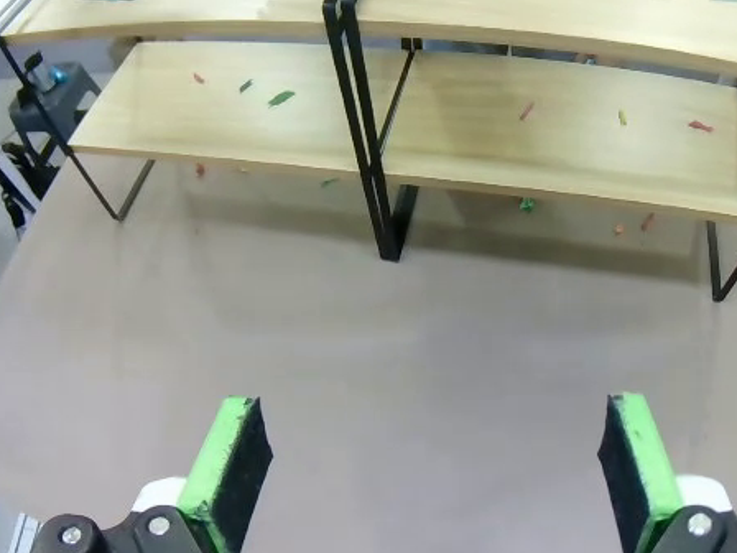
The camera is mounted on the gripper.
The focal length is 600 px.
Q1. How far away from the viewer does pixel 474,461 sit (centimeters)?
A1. Approx. 58.2 centimeters.

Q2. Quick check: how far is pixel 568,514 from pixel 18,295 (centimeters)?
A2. Approx. 78.2 centimeters.

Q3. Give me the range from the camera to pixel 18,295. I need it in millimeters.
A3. Approx. 778 millimeters.

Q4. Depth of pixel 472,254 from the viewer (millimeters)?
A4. Approx. 703 millimeters.

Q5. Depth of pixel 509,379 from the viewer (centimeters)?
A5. Approx. 61.9 centimeters.

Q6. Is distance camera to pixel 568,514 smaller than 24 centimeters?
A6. No.

